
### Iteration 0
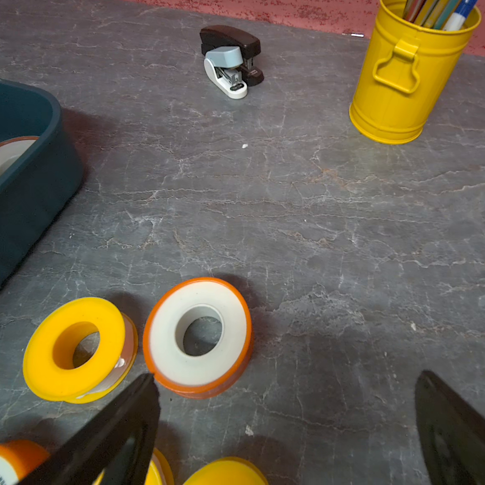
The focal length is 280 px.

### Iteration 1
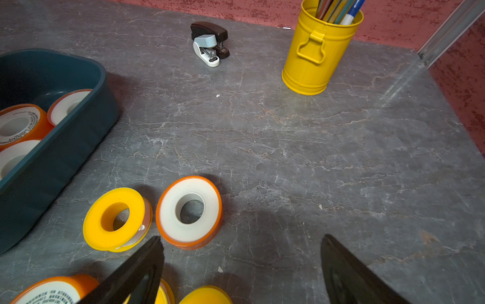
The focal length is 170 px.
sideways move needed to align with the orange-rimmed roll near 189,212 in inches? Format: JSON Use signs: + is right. {"right_in": -2.4}
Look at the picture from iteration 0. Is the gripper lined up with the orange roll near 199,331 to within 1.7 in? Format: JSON {"answer": false}
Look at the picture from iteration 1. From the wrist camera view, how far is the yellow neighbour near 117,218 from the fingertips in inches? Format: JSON {"answer_in": 6.9}
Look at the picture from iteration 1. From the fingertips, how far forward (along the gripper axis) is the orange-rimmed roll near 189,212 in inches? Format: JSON {"answer_in": 3.5}
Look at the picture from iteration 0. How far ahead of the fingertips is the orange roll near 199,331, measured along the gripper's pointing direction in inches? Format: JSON {"answer_in": 3.7}
